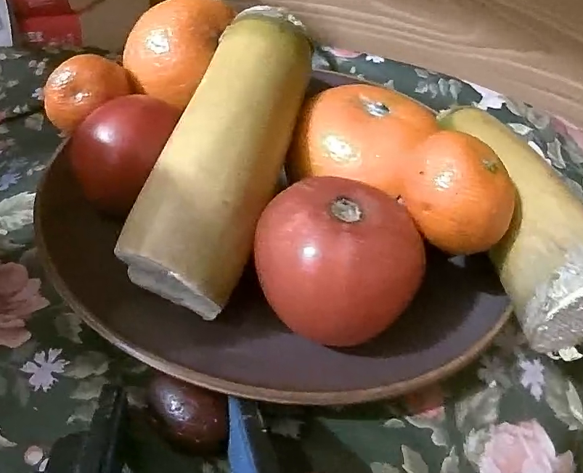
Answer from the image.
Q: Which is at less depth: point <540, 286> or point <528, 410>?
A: point <540, 286>
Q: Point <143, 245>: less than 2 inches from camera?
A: No
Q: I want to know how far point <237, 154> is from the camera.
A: Somewhere near 5.1 inches.
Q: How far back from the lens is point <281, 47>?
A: Estimated at 5.9 inches.
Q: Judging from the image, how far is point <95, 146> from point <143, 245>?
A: My estimate is 2.0 inches.
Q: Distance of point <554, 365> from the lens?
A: Maybe 5.7 inches.
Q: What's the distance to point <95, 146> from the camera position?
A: Its depth is about 5.6 inches.
